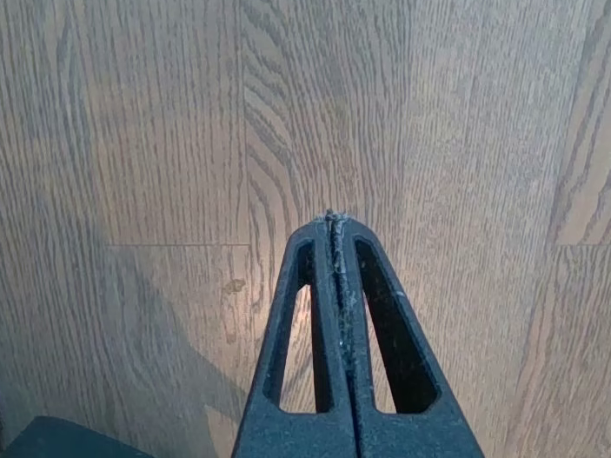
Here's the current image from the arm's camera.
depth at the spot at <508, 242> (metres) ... 0.469
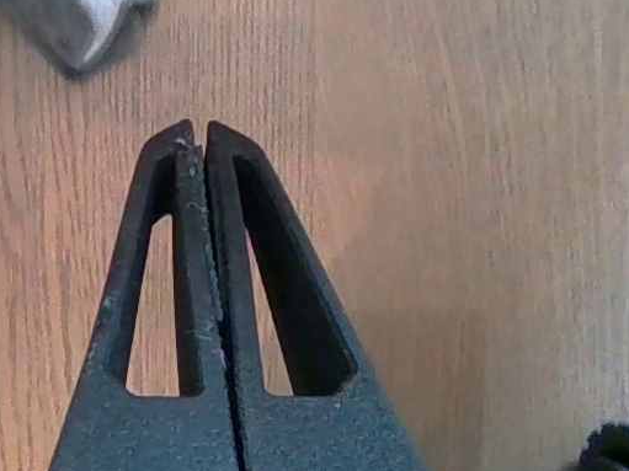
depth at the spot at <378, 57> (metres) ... 0.582
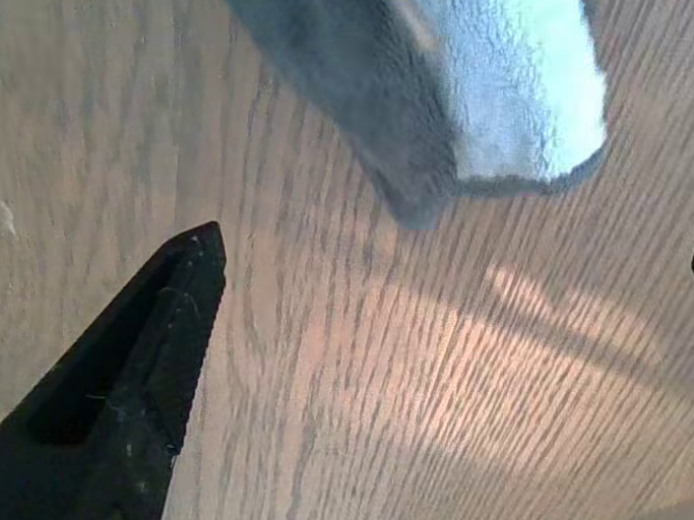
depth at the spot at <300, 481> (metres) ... 0.358
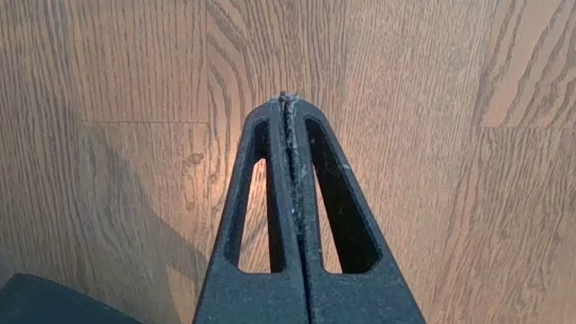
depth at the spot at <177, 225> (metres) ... 0.519
